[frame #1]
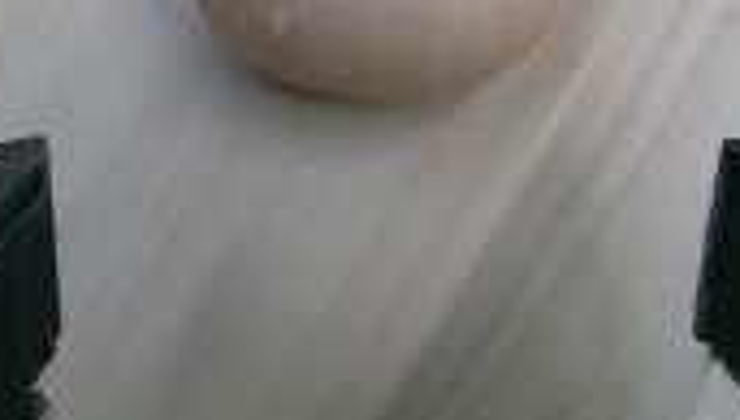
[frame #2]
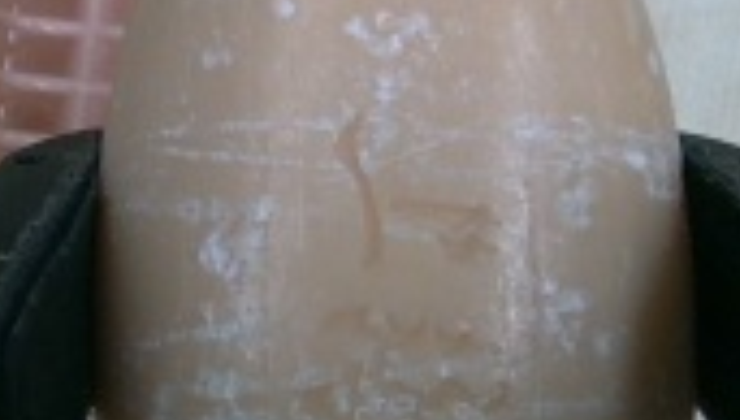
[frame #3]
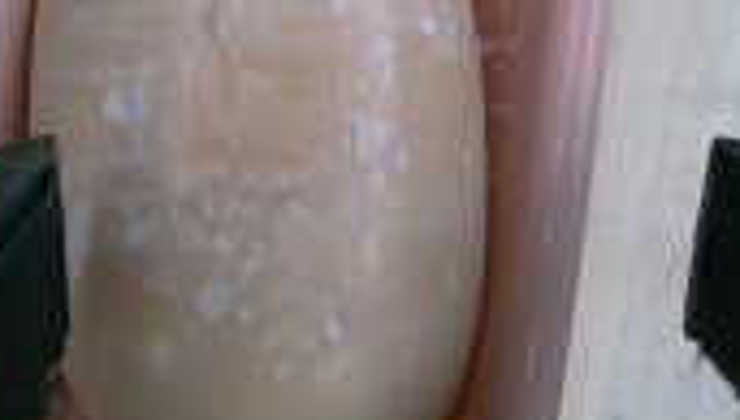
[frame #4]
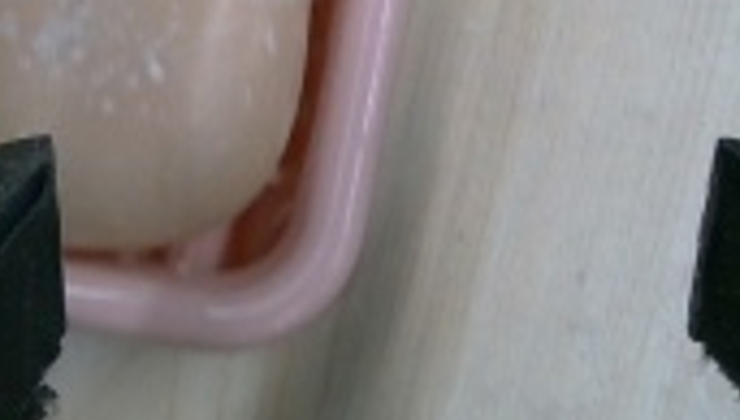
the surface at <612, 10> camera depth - 169 millimeters
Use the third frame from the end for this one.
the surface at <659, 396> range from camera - 82 millimeters
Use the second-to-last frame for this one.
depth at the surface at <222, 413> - 112 millimeters
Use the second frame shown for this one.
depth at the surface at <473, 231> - 76 millimeters
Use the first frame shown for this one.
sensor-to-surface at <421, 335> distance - 133 millimeters
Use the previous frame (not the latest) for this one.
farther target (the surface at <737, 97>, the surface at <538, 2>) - The surface at <737, 97>
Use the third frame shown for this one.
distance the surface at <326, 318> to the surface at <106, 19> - 45 millimeters
